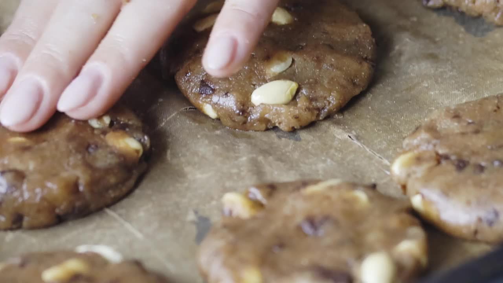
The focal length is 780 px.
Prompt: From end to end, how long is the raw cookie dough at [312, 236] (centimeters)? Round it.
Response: 6 cm.

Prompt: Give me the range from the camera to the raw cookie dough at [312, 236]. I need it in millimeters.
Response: 217 mm.

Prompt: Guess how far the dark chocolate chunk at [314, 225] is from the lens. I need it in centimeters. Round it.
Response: 22 cm.

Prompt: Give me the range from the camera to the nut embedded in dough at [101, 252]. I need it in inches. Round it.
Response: 9 in.

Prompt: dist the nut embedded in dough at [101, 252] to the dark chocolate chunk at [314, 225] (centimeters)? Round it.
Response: 6 cm.

